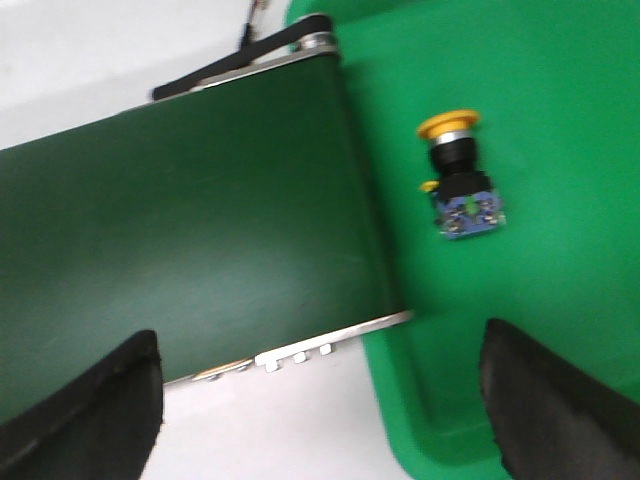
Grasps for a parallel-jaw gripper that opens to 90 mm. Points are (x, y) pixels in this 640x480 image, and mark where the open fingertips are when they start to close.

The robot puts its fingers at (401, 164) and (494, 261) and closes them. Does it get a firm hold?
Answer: Yes

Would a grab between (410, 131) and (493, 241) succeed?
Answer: Yes

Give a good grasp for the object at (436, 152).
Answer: [[403, 192], [497, 174]]

